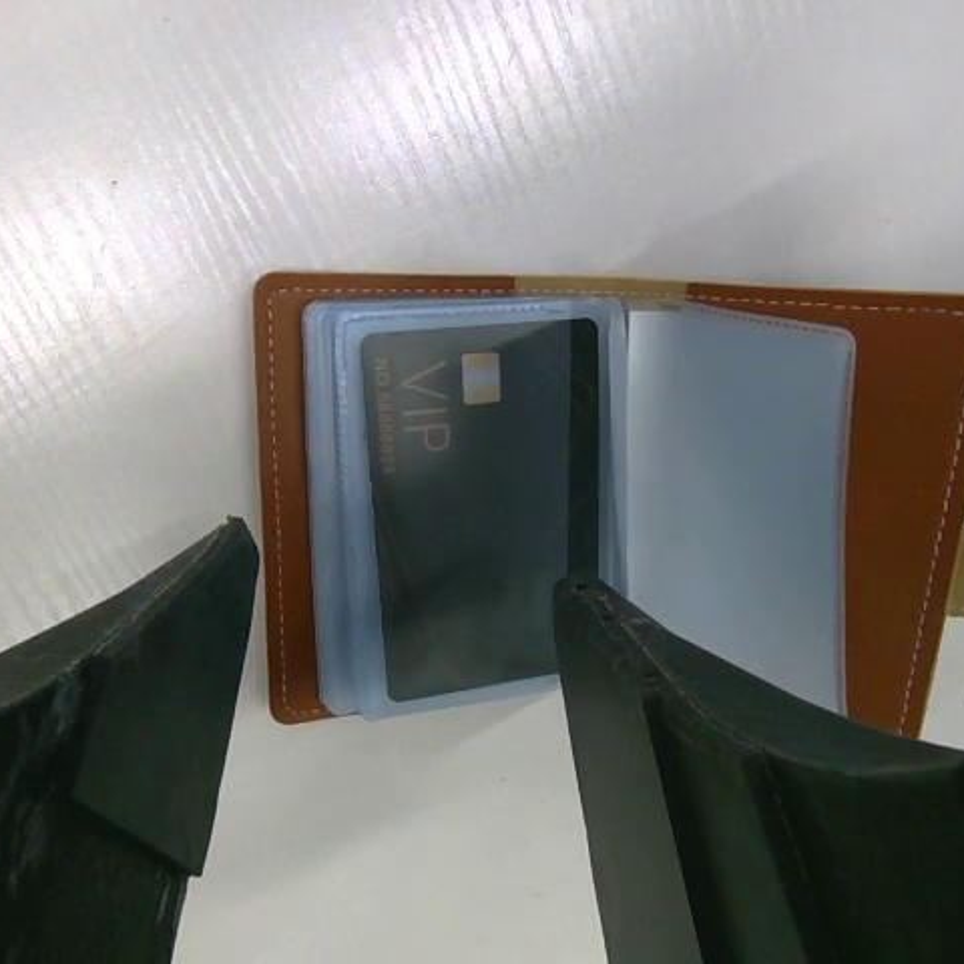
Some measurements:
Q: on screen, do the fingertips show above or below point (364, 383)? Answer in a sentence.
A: The fingertips appear below point (364, 383) in the 2D image.
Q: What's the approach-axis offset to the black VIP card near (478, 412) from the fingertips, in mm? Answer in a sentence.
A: The forward distance from the fingertips along the approach axis to the black VIP card near (478, 412) is 42 millimetres.
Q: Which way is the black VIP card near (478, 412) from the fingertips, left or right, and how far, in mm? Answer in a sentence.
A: The left/right gap between the gripper fingers and the black VIP card near (478, 412) measures 16 millimetres right.
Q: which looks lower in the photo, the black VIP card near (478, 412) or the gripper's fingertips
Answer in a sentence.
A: The gripper's fingertips are lower in the photo.
